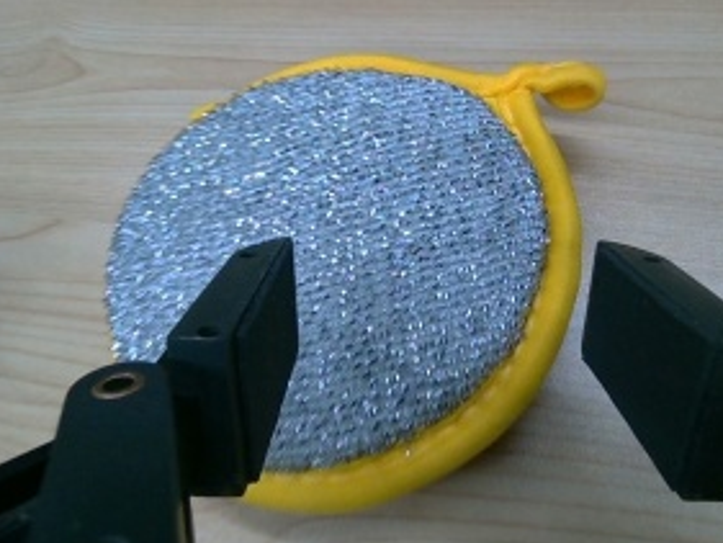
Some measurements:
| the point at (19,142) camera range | 8.1 inches |
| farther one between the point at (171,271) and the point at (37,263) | the point at (37,263) |
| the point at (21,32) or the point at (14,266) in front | the point at (14,266) |
